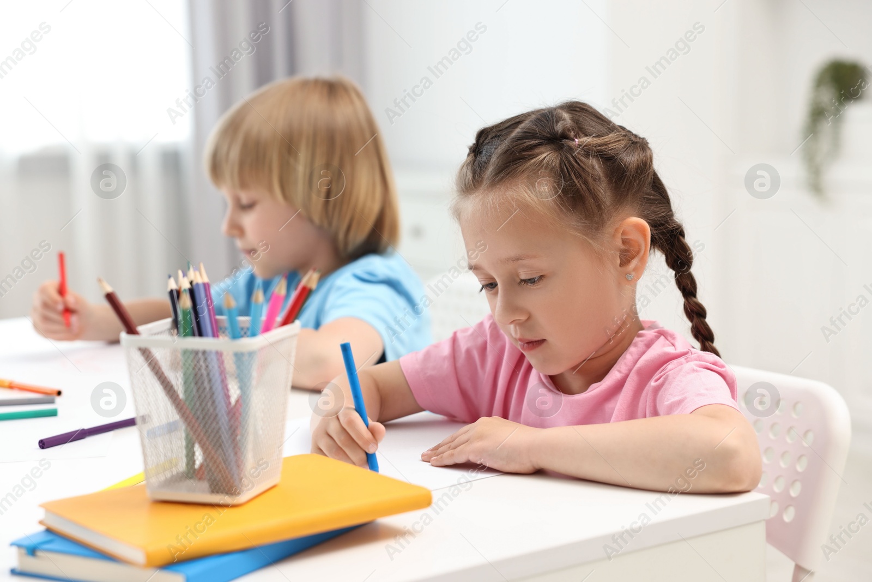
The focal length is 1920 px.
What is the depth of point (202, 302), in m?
1.126
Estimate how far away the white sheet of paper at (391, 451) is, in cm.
135.3
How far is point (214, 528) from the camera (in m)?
1.109
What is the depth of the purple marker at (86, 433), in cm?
138.5
